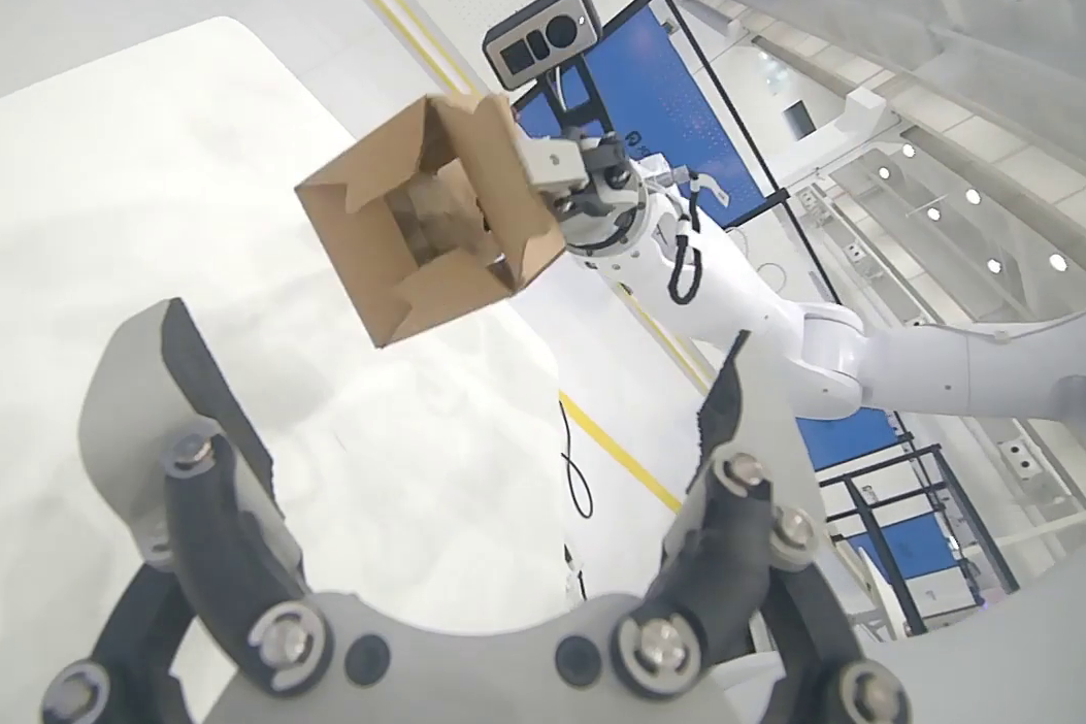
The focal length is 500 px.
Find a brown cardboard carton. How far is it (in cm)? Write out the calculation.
Position in the image: (429, 219)
Edge pixels: (388, 121), (481, 306)
Apparent span = √((481 − 388)² + (306 − 121)²) = 207 px
Actual span ≈ 7.9 cm
Depth = focal length × actual span ÷ apparent span = 500 × 7.9 ÷ 207 = 19.1 cm
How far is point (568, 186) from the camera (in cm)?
23.5
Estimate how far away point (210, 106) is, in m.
0.414
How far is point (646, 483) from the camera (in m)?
2.259
